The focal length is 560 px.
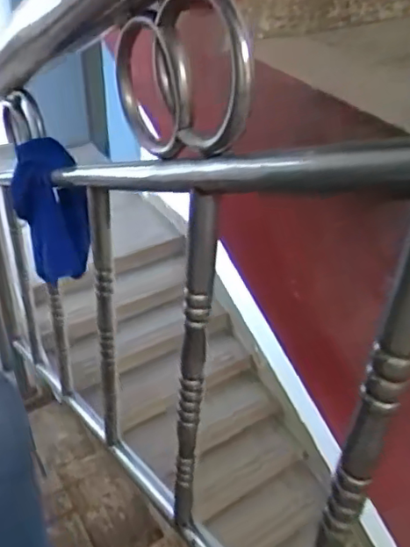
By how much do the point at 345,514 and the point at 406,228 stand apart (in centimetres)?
22.0

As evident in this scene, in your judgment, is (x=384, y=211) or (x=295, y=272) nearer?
(x=384, y=211)

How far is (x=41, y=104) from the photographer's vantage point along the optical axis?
730 mm

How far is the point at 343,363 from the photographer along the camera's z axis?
0.63 m

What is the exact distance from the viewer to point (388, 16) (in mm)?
741

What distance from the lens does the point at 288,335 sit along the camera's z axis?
71.2 cm

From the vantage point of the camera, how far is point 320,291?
63.2cm

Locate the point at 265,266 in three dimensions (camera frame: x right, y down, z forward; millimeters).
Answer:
(78, -9, 717)

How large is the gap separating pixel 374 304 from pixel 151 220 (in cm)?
176.5

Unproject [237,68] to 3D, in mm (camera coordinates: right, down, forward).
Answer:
(19, -123, 328)

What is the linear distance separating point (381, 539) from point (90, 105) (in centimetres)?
62.5

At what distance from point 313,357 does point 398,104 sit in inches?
12.04

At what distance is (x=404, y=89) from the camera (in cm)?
58.6

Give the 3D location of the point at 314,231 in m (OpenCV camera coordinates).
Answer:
(0.121, -0.047, 0.613)

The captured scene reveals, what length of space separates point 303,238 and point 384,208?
0.16m

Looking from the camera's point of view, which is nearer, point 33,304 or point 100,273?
point 100,273

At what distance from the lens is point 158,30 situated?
0.38 metres

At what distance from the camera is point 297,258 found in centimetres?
65.6

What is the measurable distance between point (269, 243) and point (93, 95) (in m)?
0.29

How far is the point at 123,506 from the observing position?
1.14 metres

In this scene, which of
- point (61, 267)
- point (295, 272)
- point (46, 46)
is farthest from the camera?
point (61, 267)

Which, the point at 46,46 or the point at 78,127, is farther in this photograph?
the point at 78,127

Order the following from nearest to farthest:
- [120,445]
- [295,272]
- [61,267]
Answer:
[295,272] < [61,267] < [120,445]
